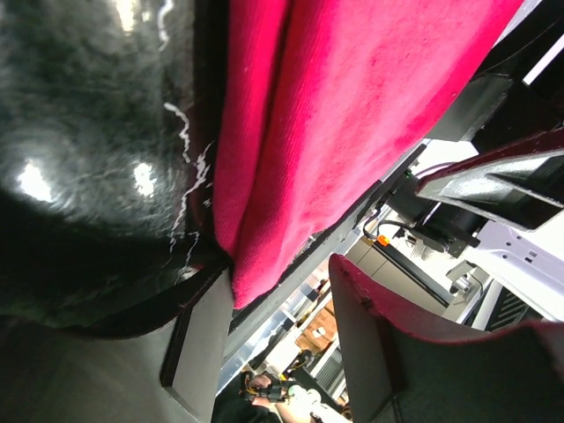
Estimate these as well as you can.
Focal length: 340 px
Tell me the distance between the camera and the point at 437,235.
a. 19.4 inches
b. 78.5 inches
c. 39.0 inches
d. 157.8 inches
a
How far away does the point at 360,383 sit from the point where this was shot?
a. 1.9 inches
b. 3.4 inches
b
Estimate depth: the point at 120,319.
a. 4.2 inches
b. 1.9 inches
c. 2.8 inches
c
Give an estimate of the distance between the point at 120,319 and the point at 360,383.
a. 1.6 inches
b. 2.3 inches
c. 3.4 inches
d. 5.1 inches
b
